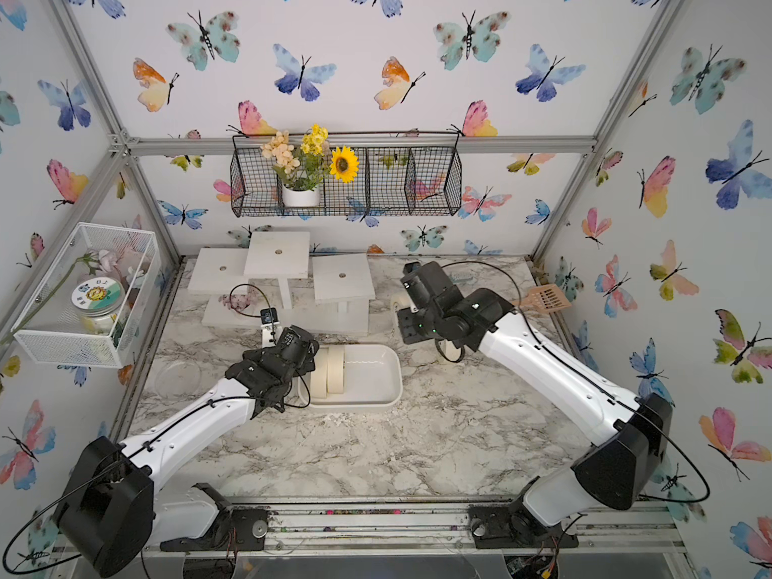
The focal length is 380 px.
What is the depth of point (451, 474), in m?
0.826
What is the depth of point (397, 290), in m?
1.156
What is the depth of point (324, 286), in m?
0.943
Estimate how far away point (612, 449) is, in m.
0.414
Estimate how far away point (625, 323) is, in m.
0.884
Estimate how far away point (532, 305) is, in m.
1.103
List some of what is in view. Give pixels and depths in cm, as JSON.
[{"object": "aluminium base rail", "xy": [616, 530], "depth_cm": 75.8}]
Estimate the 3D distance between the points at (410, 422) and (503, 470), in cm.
21.9
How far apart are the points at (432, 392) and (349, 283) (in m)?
0.340
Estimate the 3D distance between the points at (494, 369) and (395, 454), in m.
0.348
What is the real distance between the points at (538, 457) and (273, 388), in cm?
63.7
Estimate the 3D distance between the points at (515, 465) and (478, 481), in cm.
9.4
